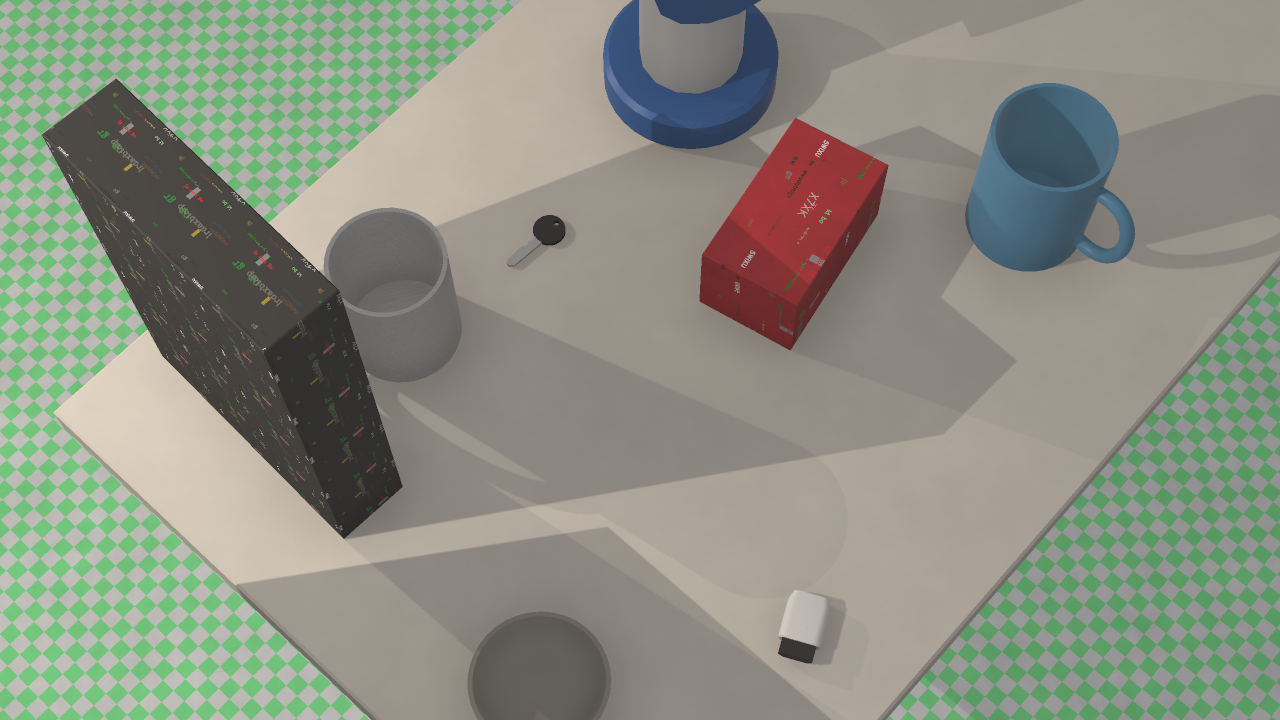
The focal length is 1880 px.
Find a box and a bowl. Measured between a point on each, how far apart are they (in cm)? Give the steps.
Box: pixel (792, 233), depth ≈ 122.4 cm
Bowl: pixel (539, 671), depth ≈ 116.5 cm
Difference in the image plane ≈ 32.0 cm
Depth difference = 122.4 - 116.5 = 5.9 cm
Distance = √(difference in the image plane² + depth difference²) = √(32.0² + 5.9²) = 32.5 cm
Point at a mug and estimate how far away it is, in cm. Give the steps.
Pixel: (392, 279)
Edges: (365, 212), (433, 372)
Size in the image = √((433 - 365)² + (372 - 212)²) = 174 px
Real size ≈ 11.8 cm
Depth = focal length × real size / size in the image = 1880 × 11.8 / 174 = 127.5 cm
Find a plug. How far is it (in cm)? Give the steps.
Pixel: (803, 626)
Edges: (794, 659), (812, 594)
Size in the image = √((812 - 794)² + (659 - 594)²) = 67 px
Real size ≈ 4.2 cm
Depth = focal length × real size / size in the image = 1880 × 4.2 / 67 = 117.9 cm
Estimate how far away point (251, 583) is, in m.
1.194
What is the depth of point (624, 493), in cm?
122.0
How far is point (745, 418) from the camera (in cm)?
124.2
